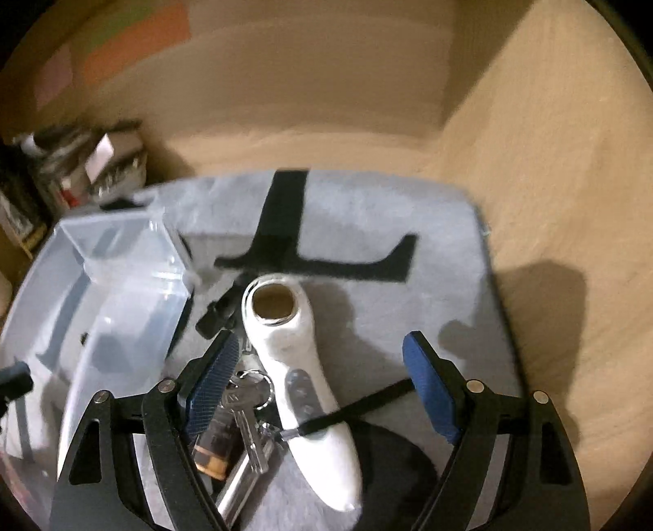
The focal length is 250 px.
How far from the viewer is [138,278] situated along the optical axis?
0.186 metres

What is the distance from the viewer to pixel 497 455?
9.4 cm

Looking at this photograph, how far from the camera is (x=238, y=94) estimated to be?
24.7 centimetres

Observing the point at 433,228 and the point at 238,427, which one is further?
the point at 433,228

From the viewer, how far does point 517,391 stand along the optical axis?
0.118 metres

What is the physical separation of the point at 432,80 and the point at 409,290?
25.6 centimetres

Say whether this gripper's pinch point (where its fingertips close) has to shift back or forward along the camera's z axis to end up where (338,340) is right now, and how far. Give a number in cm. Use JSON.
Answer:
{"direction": "forward", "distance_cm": 3.1}

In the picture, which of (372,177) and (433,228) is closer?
(433,228)

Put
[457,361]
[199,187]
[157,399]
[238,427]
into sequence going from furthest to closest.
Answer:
1. [199,187]
2. [457,361]
3. [238,427]
4. [157,399]

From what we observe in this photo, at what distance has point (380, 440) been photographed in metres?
0.117

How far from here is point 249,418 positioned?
118 millimetres

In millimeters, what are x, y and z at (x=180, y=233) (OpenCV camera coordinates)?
(-141, -39, 227)

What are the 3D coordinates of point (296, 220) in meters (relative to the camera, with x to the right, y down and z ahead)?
(-0.022, -0.048, 0.232)

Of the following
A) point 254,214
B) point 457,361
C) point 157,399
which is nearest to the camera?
point 157,399

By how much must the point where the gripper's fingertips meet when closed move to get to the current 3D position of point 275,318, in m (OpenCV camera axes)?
(-0.026, -0.011, 0.009)

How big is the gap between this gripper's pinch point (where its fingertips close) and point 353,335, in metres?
0.039

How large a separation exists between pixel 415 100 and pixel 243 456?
376 millimetres

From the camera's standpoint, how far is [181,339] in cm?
16.0

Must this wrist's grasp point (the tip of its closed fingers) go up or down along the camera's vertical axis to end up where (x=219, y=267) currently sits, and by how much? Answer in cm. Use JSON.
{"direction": "up", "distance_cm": 4.1}

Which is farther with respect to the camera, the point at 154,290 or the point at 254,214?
the point at 254,214

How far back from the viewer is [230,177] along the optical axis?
0.281 metres

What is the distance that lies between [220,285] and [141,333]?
7.9 cm

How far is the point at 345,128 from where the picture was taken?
0.931ft

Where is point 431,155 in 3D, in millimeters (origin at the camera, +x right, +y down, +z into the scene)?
(153, -160, 297)

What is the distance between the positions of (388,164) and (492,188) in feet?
0.555

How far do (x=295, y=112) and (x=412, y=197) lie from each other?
0.180 meters

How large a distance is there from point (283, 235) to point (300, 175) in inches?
3.63
